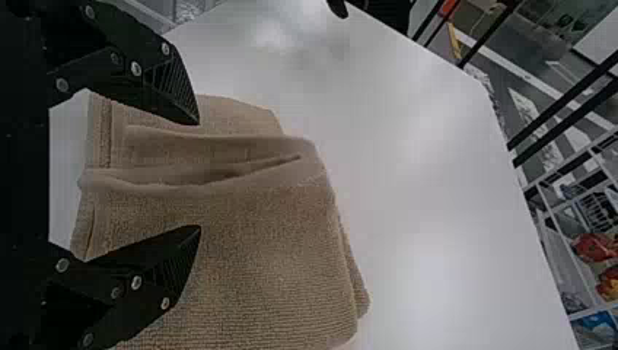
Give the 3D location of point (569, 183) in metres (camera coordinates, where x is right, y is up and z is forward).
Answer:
(2.011, -0.074, 2.469)

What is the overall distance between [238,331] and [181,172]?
13.3 cm

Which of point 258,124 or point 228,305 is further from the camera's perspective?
point 258,124

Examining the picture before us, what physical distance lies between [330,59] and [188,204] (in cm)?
40.4

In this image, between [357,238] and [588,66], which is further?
[588,66]

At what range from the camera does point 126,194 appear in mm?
228

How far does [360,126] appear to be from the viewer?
1.505ft

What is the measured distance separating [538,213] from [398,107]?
1747 millimetres

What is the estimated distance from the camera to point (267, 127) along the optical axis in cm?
33.5

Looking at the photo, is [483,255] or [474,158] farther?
[474,158]

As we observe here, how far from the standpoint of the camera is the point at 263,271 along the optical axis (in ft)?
0.789

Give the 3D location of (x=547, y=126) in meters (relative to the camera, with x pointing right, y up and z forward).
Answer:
(2.723, 0.554, 3.656)

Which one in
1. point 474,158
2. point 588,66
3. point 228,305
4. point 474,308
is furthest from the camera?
point 588,66

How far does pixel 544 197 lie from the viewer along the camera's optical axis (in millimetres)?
1553

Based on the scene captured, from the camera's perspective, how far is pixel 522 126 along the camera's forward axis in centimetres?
332.1

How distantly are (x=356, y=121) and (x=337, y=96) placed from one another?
0.179 ft

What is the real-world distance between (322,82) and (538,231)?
1899 mm

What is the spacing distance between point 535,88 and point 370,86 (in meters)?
5.254

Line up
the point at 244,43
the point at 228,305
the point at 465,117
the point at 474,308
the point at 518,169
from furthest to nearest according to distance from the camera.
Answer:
1. the point at 518,169
2. the point at 465,117
3. the point at 244,43
4. the point at 474,308
5. the point at 228,305

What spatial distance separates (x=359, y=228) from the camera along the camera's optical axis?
0.331 meters

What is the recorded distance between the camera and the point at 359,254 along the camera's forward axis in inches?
12.20

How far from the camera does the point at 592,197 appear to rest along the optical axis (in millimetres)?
1813

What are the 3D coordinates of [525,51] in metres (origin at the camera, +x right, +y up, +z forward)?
(3.988, 2.297, 5.907)
